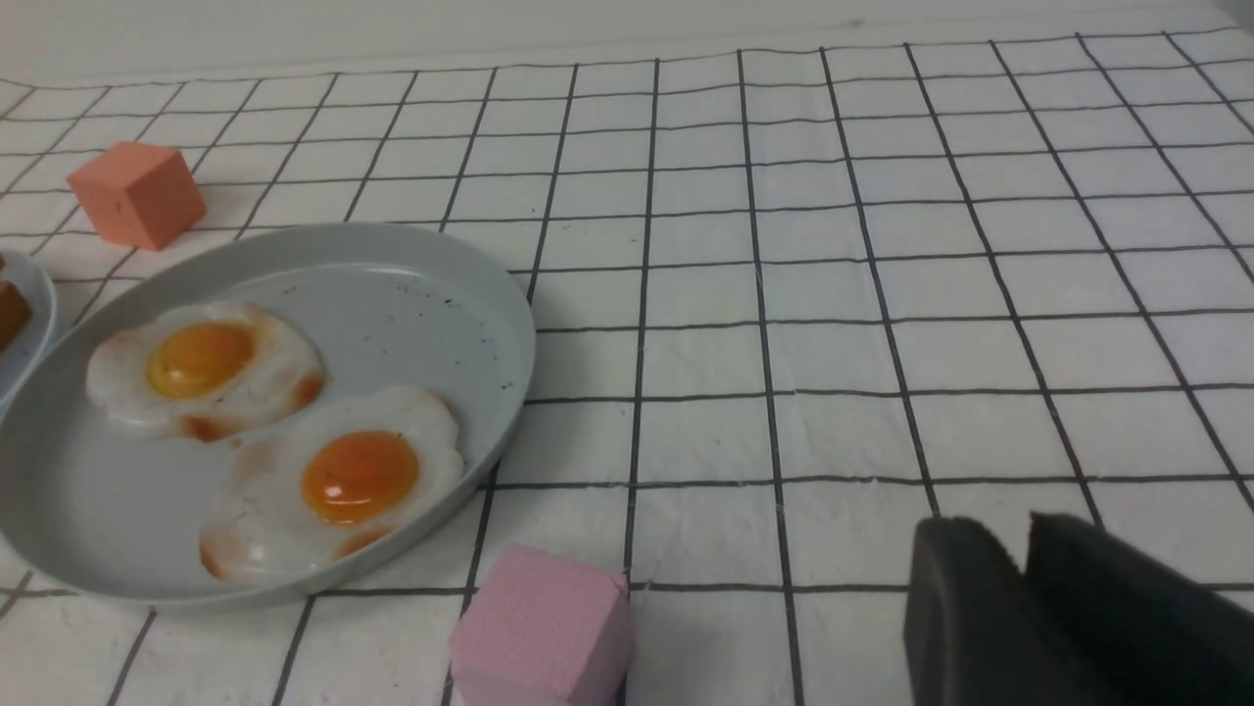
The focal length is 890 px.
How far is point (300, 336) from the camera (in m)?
0.35
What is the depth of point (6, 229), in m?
0.43
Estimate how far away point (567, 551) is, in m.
0.28
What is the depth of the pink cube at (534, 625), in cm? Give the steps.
Actual span ≈ 4.6 cm
Edges: (458, 625), (633, 625)
Apparent span = 633 - 458 = 175 px
Depth = focal length * actual span / apparent span = 890 * 4.6 / 175 = 23.4 cm
